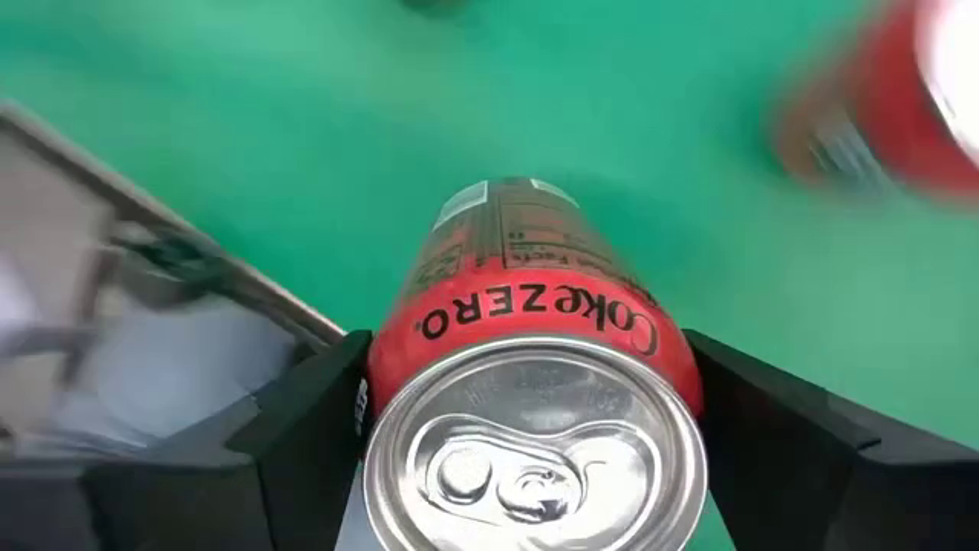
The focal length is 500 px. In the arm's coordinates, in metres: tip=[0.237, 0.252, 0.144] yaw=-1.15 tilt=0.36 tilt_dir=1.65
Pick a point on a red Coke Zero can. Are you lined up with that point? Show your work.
Red Coke Zero can: at (526, 345)
Going straight down, the gripper lands at: (533, 355)
Offset right in the image ≈ 0.007 m
Offset up in the image ≈ 0.016 m
Image right, in the arm's axes = (cos(yaw), sin(yaw)) = (cos(-1.15), sin(-1.15)) = (0.408, -0.913)
Image up, in the arm's axes = (-sin(yaw), cos(yaw)) = (0.913, 0.408)
Move = offset right * image right + offset up * image up = 0.007 * (0.408, -0.913) + 0.016 * (0.913, 0.408) = (0.017, 0.000) m
Goal = tip + move = (0.237, 0.252) + (0.017, 0.000) = (0.254, 0.252) m
Distance to move = sqrt(0.017^2 + 0.000^2) = 0.017 m
Lined up (within 0.02 m)? 0.017 < 0.02, so yes
